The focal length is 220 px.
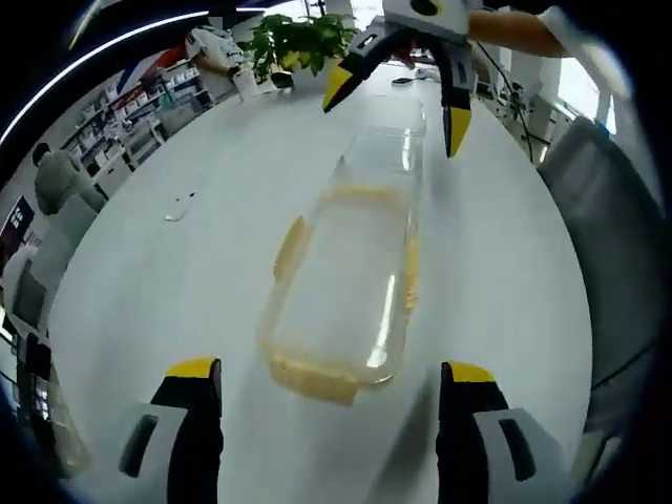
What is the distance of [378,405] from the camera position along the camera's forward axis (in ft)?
0.415

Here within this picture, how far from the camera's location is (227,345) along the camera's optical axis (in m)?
0.163

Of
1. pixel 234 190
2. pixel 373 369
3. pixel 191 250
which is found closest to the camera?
pixel 373 369

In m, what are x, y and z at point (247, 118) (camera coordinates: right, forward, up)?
(-0.241, 0.506, 0.405)

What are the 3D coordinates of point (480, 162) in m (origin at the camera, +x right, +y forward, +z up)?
(0.229, 0.262, 0.152)

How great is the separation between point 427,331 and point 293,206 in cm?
18.8

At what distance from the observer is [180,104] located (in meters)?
1.656

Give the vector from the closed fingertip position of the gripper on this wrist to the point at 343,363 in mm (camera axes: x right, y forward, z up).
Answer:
(11, 22, -23)

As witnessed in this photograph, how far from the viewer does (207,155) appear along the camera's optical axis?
392 millimetres

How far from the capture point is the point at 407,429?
113 mm

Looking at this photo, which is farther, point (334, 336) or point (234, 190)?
point (234, 190)

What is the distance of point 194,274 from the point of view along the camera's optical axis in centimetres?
21.0

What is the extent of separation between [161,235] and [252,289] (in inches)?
8.30

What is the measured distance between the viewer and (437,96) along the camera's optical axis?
1.568 ft

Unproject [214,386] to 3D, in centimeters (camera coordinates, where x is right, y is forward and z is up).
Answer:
(-5.1, 7.5, -5.5)

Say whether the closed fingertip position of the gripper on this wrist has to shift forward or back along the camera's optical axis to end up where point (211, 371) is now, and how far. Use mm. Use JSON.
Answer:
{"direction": "back", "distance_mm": 43}

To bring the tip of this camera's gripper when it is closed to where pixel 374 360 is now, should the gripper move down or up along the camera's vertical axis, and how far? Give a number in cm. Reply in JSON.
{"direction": "down", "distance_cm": 2.1}

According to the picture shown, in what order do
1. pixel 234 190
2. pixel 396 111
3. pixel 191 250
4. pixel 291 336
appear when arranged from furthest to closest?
pixel 396 111, pixel 234 190, pixel 191 250, pixel 291 336

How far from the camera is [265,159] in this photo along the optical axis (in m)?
0.324

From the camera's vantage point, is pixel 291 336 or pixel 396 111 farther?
pixel 396 111

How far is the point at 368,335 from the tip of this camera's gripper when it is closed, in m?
0.043

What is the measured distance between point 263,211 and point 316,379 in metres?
0.190

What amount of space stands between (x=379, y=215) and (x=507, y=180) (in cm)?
22.5

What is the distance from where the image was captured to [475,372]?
3.19 inches

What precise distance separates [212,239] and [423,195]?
25.0 cm

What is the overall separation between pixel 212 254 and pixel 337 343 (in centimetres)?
16.6

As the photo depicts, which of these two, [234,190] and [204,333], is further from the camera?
[234,190]
